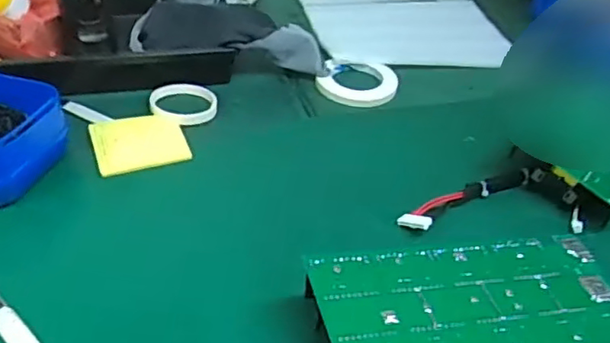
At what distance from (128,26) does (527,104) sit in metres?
0.590

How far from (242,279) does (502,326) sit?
0.805ft

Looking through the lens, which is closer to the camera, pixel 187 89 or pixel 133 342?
pixel 133 342

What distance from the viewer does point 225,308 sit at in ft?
1.870

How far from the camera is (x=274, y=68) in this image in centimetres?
90.8

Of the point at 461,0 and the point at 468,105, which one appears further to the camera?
the point at 461,0

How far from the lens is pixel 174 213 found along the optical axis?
0.680m

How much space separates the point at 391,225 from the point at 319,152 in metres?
0.150

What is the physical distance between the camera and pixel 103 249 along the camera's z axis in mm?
642

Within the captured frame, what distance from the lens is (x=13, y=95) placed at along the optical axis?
73.1 cm

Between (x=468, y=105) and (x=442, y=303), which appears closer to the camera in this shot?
(x=442, y=303)

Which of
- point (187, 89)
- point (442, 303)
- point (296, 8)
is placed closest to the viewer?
point (442, 303)

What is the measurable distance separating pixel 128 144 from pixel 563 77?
585mm

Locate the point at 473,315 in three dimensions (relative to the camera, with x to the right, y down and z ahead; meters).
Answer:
(0.141, 0.121, 0.511)

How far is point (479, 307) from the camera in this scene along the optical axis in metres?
0.518

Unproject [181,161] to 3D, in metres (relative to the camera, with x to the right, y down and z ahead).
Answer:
(-0.149, -0.012, 0.737)

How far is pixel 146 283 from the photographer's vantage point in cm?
60.1

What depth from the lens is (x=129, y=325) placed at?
55.0 centimetres

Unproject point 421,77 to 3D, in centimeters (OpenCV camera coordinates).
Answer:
(18.2, -14.7, 95.2)

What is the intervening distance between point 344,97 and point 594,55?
0.341m

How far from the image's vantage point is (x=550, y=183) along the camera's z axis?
0.723m

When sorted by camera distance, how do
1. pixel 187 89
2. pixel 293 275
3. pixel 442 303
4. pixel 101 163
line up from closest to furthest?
pixel 442 303, pixel 293 275, pixel 101 163, pixel 187 89

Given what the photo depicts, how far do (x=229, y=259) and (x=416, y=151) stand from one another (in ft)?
0.953
